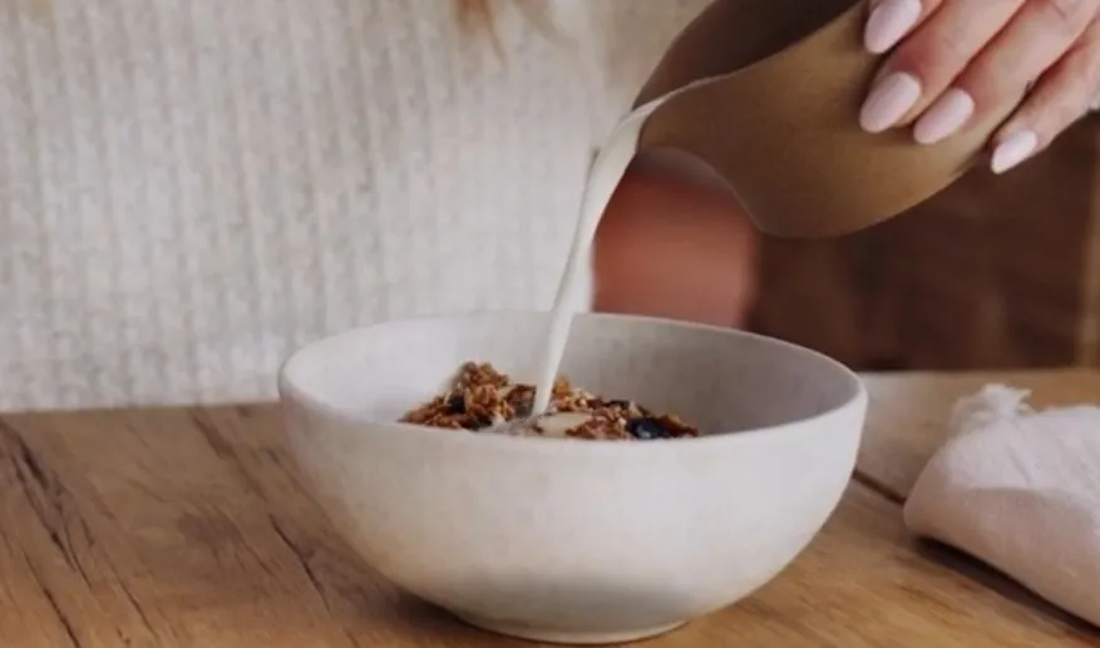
Q: Compare the milk stream at (583,240) with the bowl rim at (573,444): which one is closer to the camera?
A: The bowl rim
Q: In the real world which is larger: the bowl rim at (573,444) or the milk stream at (583,240)?
A: The bowl rim
Q: How long does the white ceramic bowl at (576,493) measure from end to end?
A: 14.3 cm
